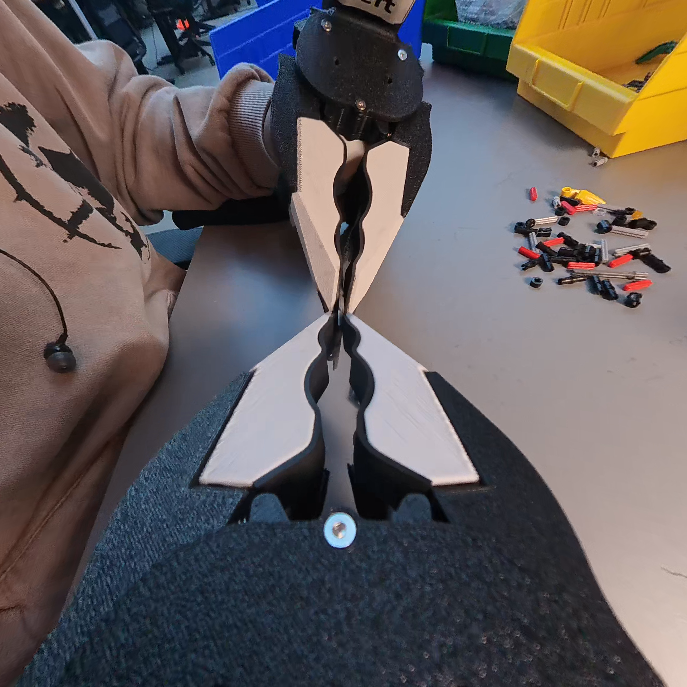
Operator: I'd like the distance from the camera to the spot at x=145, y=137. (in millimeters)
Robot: The camera is 262 mm from the spot at x=145, y=137.
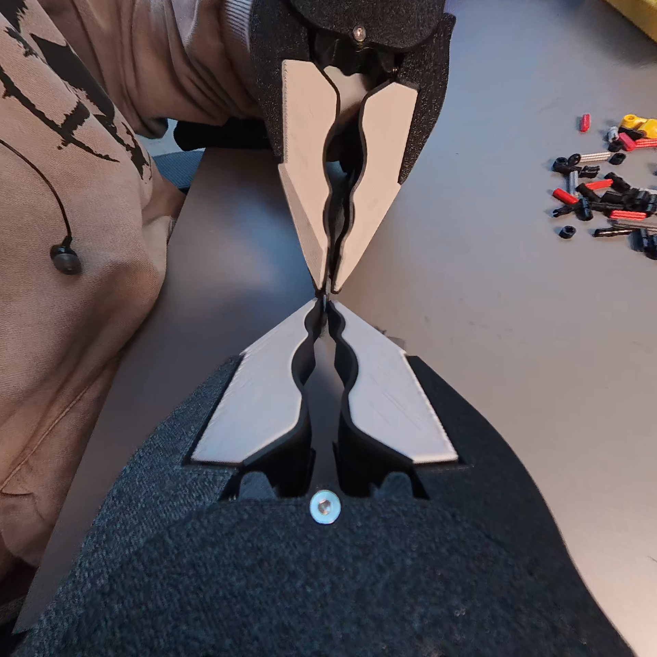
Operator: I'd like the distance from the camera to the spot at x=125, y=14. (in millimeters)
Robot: The camera is 215 mm from the spot at x=125, y=14.
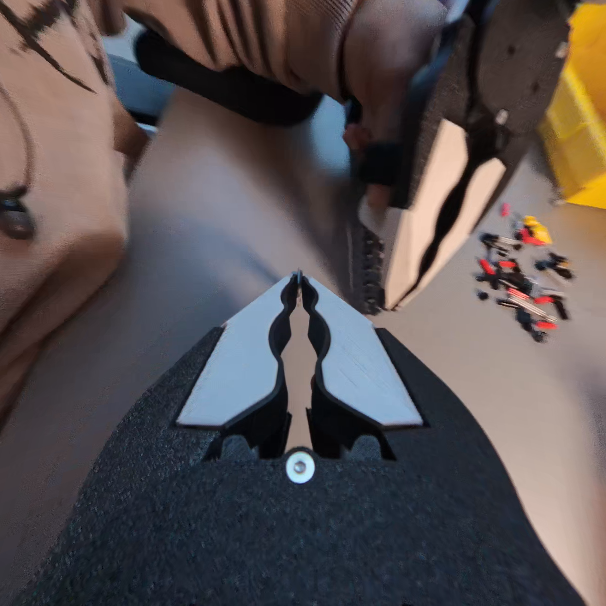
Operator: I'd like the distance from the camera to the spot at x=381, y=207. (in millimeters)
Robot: The camera is 157 mm from the spot at x=381, y=207.
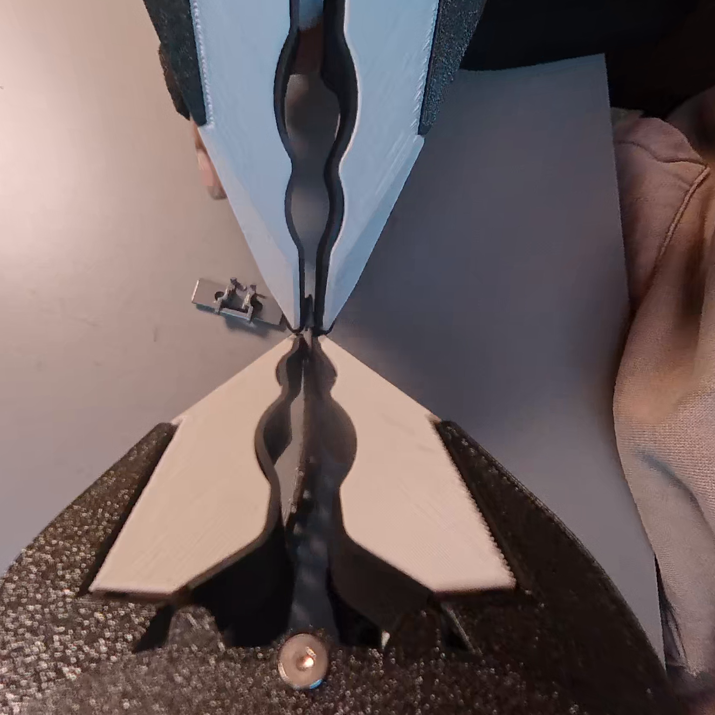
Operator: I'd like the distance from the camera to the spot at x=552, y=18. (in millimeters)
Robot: The camera is 234 mm from the spot at x=552, y=18.
